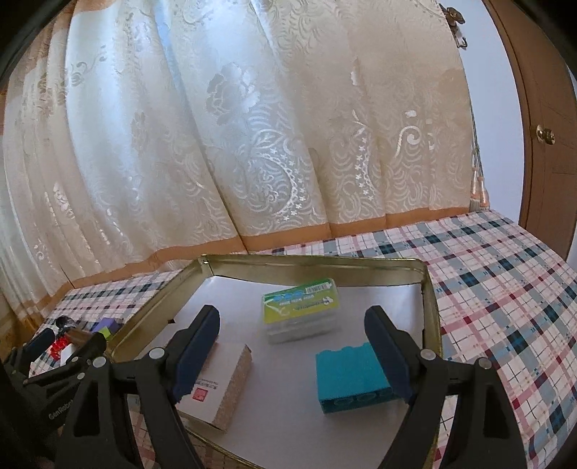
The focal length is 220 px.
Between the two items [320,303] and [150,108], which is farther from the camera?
[150,108]

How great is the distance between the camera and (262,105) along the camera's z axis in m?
0.252

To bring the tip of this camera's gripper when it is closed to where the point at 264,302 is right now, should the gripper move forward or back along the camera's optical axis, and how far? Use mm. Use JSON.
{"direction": "forward", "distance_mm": 91}

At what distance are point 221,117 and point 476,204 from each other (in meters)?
0.515

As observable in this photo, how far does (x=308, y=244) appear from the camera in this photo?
36.5 centimetres

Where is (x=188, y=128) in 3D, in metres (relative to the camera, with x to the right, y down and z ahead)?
(-0.152, -0.178, 0.269)

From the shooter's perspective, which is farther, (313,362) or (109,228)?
(109,228)

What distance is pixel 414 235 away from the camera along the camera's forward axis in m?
0.327

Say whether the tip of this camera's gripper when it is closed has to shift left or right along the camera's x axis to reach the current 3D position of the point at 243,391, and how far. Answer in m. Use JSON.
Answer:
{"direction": "left", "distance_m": 0.042}

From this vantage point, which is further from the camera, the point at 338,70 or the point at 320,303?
the point at 338,70

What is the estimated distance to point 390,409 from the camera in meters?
0.118

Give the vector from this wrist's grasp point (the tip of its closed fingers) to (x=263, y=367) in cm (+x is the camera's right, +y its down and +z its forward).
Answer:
(-2.6, 7.1, 5.0)

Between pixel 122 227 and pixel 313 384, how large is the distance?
42.4 centimetres

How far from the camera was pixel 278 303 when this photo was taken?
213mm

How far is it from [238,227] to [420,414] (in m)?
0.358

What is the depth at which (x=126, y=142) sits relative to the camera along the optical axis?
30.0cm

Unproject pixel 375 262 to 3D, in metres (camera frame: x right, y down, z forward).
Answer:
(0.086, 0.014, 0.214)

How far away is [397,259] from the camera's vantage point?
0.661 ft

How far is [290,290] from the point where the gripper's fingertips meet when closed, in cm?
9.9

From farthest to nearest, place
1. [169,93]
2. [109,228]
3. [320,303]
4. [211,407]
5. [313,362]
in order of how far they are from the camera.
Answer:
[109,228] > [169,93] > [320,303] > [313,362] > [211,407]

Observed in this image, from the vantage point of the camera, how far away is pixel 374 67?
0.219m

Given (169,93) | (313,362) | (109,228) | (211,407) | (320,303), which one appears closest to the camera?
(211,407)

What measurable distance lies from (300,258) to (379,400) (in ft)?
0.553

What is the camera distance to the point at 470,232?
29.2cm

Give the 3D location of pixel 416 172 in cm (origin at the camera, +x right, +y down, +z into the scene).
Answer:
(20.3, -12.4, 30.3)

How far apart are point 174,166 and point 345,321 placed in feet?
1.042

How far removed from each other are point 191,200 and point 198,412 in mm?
302
